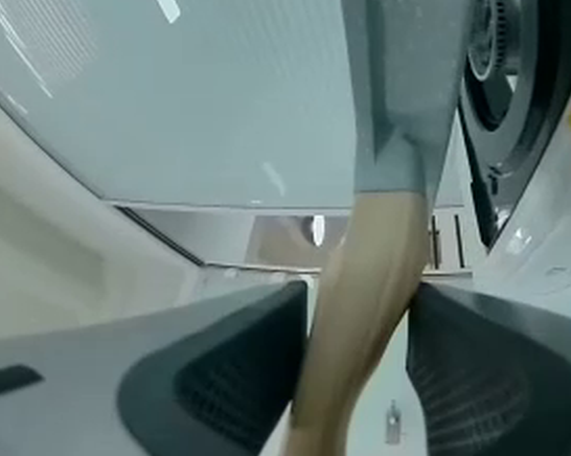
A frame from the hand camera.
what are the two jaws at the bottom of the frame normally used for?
They're for gripping and holding objects.
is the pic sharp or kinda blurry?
It's fairly soft and blurry, with little fine detail.
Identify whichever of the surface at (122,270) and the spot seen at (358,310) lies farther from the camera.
surface at (122,270)
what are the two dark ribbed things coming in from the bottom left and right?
the gripper's fingers
